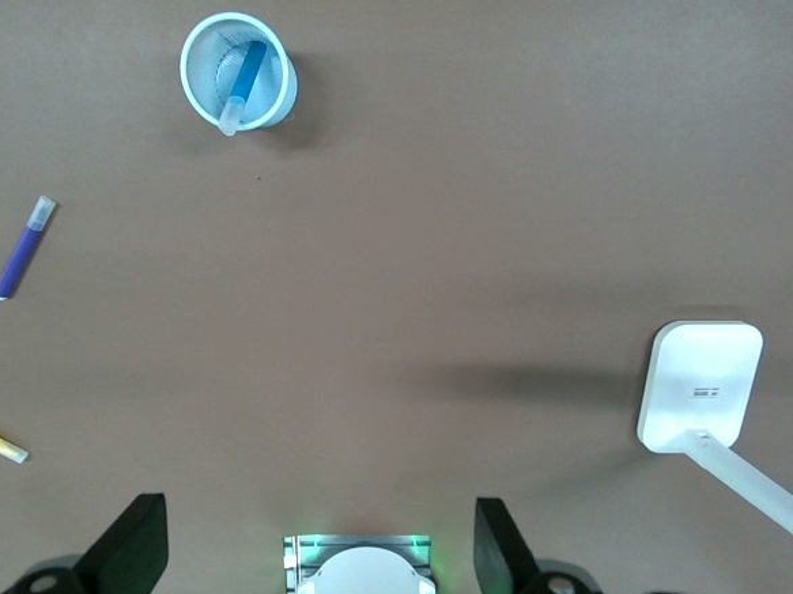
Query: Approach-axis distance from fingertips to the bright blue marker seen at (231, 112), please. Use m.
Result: In the pointing direction, the distance still to close between the jaws and the bright blue marker seen at (231, 112) is 0.307 metres.
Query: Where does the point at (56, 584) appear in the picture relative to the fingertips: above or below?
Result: The point at (56, 584) appears below the fingertips in the picture.
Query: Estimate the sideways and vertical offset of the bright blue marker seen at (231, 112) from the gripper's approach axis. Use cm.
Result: The alignment correction needed for the bright blue marker seen at (231, 112) in the gripper's own frame is 9.6 centimetres left and 20.0 centimetres up.
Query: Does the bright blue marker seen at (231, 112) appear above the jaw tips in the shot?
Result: Yes.
